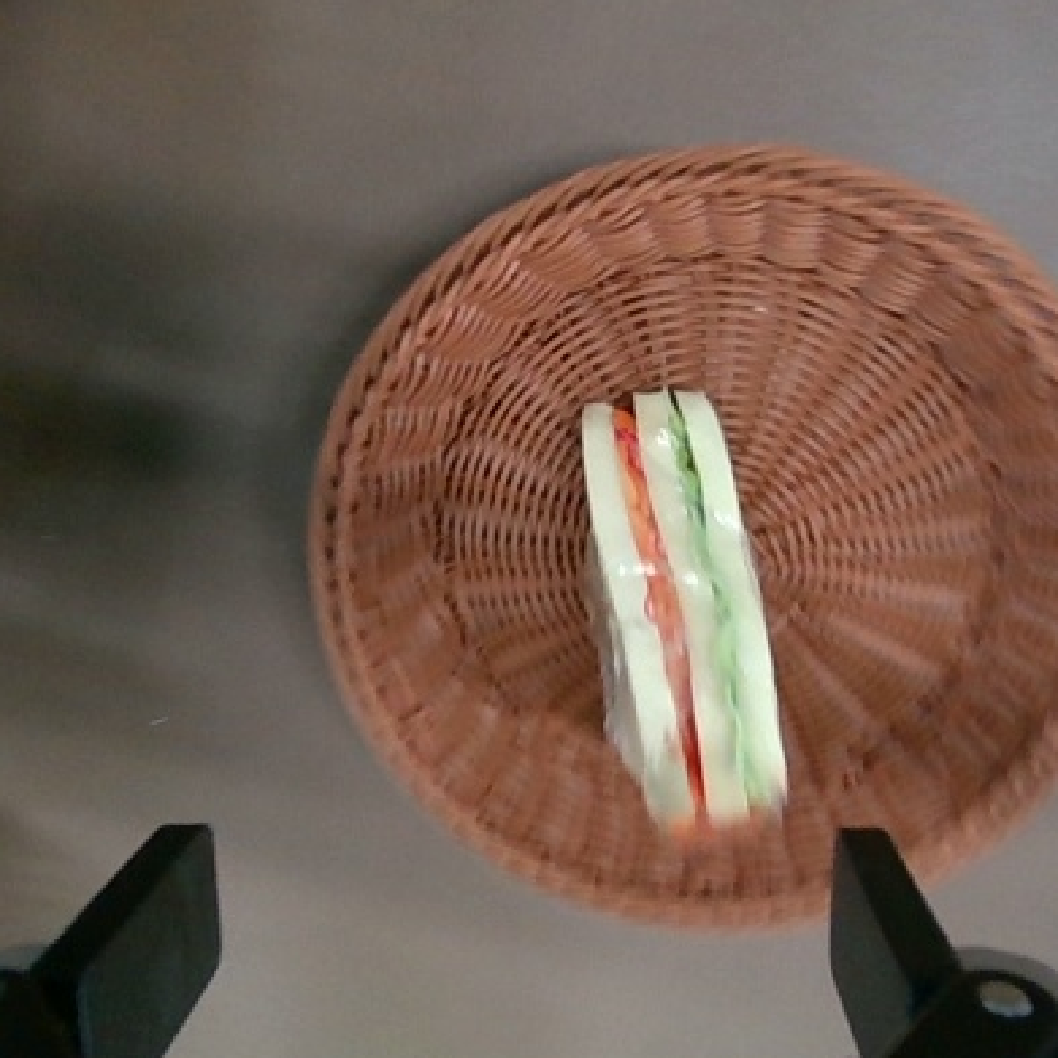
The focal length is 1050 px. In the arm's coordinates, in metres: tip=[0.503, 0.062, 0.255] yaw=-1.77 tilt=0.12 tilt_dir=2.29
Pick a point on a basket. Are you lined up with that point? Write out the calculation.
Basket: pixel (929, 385)
Where the gripper would land: (614, 506)
Offset right in the image ~ 0.115 m
Offset up in the image ~ 0.033 m
Image right, in the arm's axes = (cos(yaw), sin(yaw)) = (cos(-1.77), sin(-1.77)) = (-0.198, -0.980)
Image up, in the arm's axes = (-sin(yaw), cos(yaw)) = (0.980, -0.198)
Move = offset right * image right + offset up * image up = 0.115 * (-0.198, -0.980) + 0.033 * (0.980, -0.198) = (0.010, -0.119) m
Goal = tip + move = (0.503, 0.062) + (0.010, -0.119) = (0.513, -0.057) m
Distance to move = sqrt(0.010**2 + (-0.119)**2) = 0.119 m
Lined up (within 0.02 m)? 0.119 >= 0.02, so no
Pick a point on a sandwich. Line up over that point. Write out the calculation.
Sandwich: pixel (672, 612)
Where the gripper would land: (614, 506)
Offset right in the image ~ 0.020 m
Offset up in the image ~ -0.029 m
Image right, in the arm's axes = (cos(yaw), sin(yaw)) = (cos(-1.77), sin(-1.77)) = (-0.198, -0.980)
Image up, in the arm's axes = (-sin(yaw), cos(yaw)) = (0.980, -0.198)
Move = offset right * image right + offset up * image up = 0.020 * (-0.198, -0.980) + (-0.029) * (0.980, -0.198) = (-0.032, -0.014) m
Goal = tip + move = (0.503, 0.062) + (-0.032, -0.014) = (0.471, 0.048) m
Distance to move = sqrt((-0.032)**2 + (-0.014)**2) = 0.035 m
Lined up to begin with (within 0.02 m)? 0.035 >= 0.02, so no
